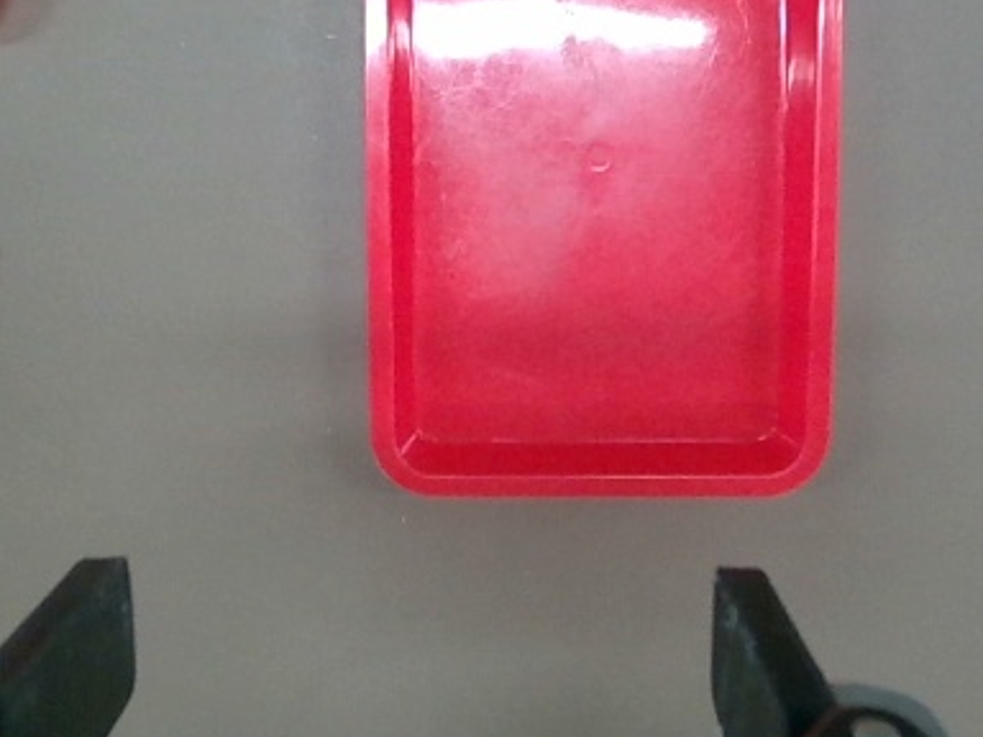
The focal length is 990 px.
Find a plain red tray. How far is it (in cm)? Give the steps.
Location: (602, 88)
Edge pixels: (369, 202), (835, 202)
Apparent size = 835 − 369 = 466 px
Physical size ≈ 26.0 cm
Distance from the camera = focal length × physical size ÷ apparent size = 990 × 26.0 ÷ 466 = 55.2 cm
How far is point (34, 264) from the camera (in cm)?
59.6
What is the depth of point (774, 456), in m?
0.57
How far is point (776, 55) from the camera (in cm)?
57.3
